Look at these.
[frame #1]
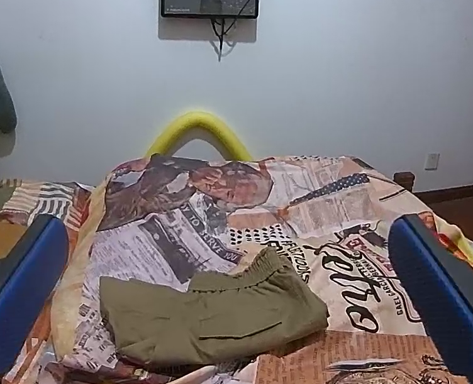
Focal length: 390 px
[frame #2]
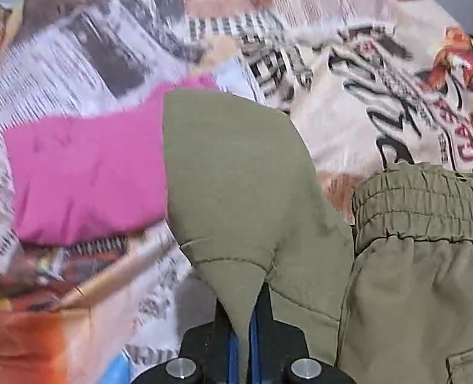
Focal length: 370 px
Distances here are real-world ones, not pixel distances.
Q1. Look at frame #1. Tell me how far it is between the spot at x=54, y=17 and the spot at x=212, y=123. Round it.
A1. 85 centimeters.

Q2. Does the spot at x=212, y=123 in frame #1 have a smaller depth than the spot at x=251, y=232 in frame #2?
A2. No.

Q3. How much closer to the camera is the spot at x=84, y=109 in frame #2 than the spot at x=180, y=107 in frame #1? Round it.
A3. 122 centimeters.

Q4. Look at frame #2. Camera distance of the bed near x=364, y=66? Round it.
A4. 41 centimeters.

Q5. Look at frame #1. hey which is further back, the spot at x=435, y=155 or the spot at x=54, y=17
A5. The spot at x=435, y=155.

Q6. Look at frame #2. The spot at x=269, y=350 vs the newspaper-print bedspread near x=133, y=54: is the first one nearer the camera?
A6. Yes.

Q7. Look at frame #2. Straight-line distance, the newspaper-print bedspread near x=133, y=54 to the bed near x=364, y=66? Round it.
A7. 32 centimeters.

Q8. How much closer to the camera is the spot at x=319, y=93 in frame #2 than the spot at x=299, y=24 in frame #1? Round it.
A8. 119 centimeters.

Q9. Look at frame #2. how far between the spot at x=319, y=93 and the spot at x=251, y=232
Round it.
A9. 30 centimeters.

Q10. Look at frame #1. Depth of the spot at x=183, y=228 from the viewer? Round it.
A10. 85 centimeters.

